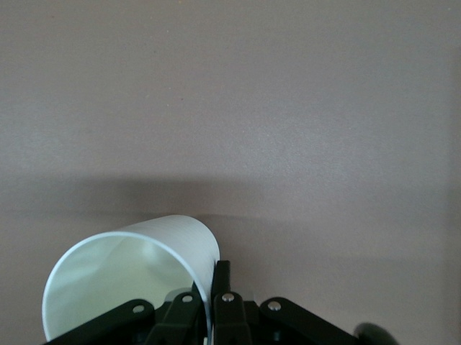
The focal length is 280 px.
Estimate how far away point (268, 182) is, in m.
0.210
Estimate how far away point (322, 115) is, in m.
0.210
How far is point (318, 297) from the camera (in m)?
0.210
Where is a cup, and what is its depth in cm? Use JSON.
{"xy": [149, 259], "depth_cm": 19.7}
